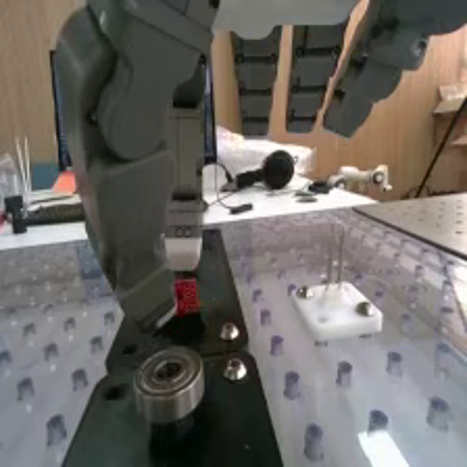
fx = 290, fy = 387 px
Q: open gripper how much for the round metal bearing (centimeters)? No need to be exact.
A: About 2 centimeters.
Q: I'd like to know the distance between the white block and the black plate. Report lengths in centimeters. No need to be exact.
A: About 8 centimeters.
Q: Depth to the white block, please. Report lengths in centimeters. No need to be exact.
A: About 15 centimeters.
